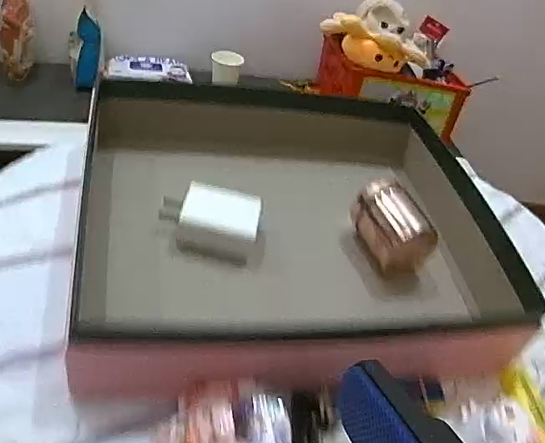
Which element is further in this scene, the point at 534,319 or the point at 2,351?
the point at 534,319

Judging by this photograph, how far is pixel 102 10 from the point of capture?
110.1 cm

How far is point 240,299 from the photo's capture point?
0.312 meters

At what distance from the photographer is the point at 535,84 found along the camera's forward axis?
1.488 metres

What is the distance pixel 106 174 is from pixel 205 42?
94.2cm

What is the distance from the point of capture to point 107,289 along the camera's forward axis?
0.292 metres

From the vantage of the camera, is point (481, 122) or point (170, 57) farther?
point (481, 122)

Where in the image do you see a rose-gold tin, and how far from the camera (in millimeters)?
(394, 226), 342 millimeters

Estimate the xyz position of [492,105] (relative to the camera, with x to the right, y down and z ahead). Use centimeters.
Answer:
(72.1, -35.1, 151.2)

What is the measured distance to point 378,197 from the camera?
35.8 centimetres

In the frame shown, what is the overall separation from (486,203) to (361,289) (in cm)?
11.5

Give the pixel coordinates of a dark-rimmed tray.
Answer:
(502, 251)

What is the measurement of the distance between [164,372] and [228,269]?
0.346ft

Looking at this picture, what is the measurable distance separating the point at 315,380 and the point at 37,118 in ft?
2.933

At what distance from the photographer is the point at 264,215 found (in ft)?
1.239

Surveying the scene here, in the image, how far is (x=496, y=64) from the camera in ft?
4.644

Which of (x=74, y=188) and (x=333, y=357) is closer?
(x=333, y=357)

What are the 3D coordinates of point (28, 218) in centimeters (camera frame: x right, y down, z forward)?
(-16.4, -0.2, 32.0)

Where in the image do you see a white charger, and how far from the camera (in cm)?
[219, 222], 32.5 cm

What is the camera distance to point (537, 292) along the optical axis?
30.1 cm
